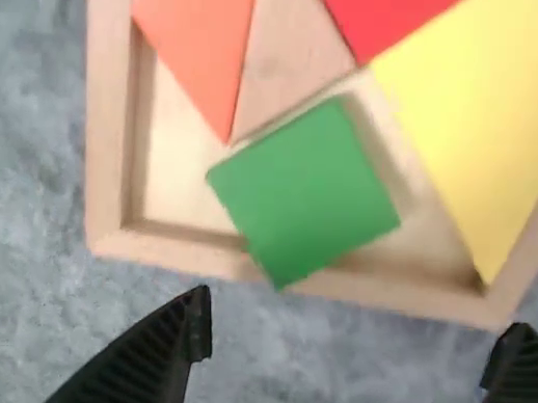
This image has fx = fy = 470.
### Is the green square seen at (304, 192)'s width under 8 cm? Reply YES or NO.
YES.

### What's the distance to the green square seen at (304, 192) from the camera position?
0.120 m.

